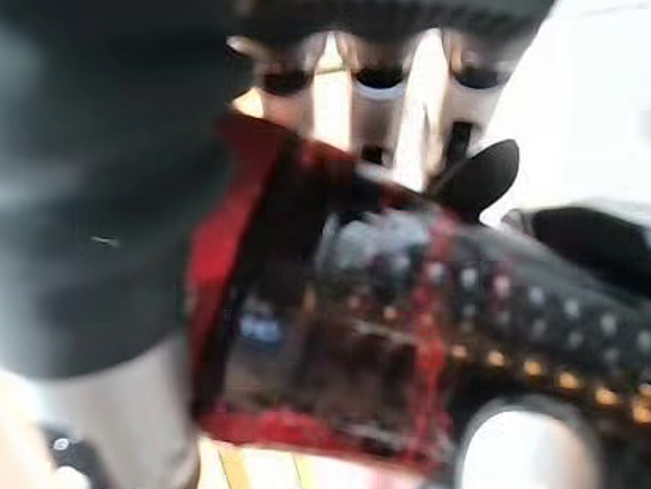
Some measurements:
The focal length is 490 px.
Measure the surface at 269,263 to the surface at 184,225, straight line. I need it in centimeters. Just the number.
3.5

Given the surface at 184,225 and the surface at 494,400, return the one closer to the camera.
surface at 184,225

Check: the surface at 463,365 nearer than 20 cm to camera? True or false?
True.

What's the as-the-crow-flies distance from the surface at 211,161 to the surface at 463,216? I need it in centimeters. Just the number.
6.4

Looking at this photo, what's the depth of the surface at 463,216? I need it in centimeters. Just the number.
11.2

